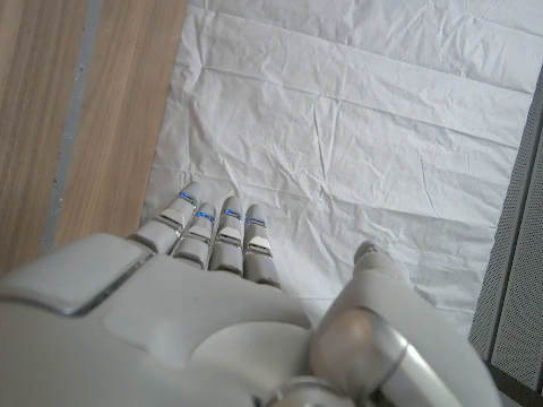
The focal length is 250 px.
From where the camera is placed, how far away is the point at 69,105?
0.803 ft

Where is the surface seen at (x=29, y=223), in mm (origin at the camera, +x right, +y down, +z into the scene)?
(-220, 17, 225)

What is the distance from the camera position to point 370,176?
1.867ft

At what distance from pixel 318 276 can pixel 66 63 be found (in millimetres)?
519

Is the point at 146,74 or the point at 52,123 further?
the point at 146,74

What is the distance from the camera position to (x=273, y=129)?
53.0 cm

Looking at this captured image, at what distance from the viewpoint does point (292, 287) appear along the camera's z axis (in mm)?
537

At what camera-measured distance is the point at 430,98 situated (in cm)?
58.7

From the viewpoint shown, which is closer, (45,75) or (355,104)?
(45,75)

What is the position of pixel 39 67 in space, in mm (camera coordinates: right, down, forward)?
(-188, -101, 202)

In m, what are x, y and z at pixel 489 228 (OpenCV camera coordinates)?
(0.541, 0.059, 0.630)

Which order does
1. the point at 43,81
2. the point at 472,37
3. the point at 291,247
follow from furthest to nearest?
the point at 472,37 > the point at 291,247 > the point at 43,81

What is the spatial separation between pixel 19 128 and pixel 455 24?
2.609ft

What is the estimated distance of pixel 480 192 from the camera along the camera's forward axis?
621mm

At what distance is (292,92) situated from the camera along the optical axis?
53.6 cm

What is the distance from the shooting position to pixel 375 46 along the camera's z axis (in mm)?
563

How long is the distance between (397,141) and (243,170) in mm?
355

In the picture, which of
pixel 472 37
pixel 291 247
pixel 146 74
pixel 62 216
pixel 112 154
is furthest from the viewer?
pixel 472 37

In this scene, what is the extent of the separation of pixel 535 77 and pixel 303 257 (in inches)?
27.35

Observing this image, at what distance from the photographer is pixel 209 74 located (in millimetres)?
514

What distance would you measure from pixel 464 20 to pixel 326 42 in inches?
13.02

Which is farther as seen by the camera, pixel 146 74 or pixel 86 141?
pixel 146 74

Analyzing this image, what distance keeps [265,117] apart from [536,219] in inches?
55.93
